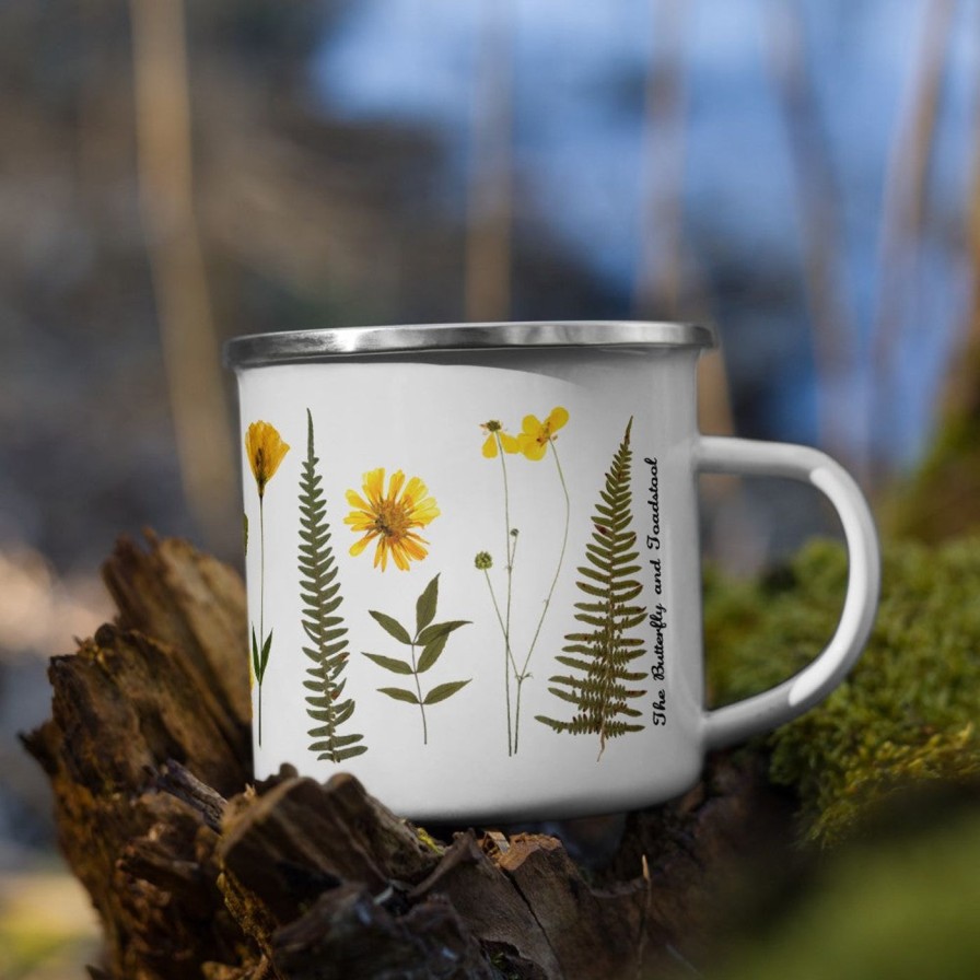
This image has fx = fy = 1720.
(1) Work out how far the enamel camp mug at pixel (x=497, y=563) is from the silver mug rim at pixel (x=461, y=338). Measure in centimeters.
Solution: Approx. 4.1 cm
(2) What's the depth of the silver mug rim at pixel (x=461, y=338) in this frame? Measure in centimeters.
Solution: Approx. 30.0 cm
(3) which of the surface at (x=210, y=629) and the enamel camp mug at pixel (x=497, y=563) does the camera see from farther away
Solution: The surface at (x=210, y=629)
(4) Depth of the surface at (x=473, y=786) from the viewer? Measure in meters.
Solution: Approx. 0.309 m
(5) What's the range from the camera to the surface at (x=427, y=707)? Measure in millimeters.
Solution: Approx. 309 mm
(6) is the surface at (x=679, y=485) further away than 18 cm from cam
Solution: Yes
